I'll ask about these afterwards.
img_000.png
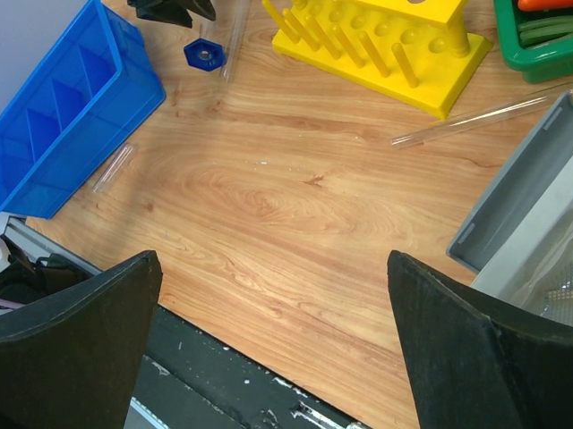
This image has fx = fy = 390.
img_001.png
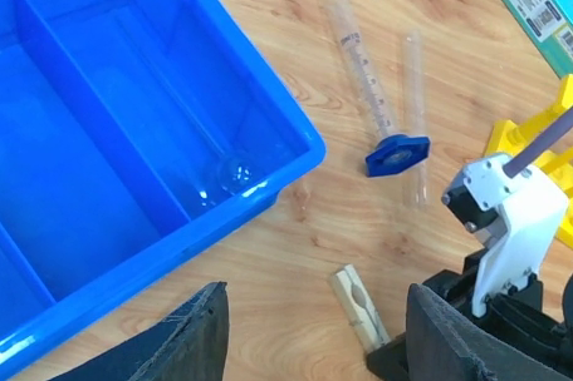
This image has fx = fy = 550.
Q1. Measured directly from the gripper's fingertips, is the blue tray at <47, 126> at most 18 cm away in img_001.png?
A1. no

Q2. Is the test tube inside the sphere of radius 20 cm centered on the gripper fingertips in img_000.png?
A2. no

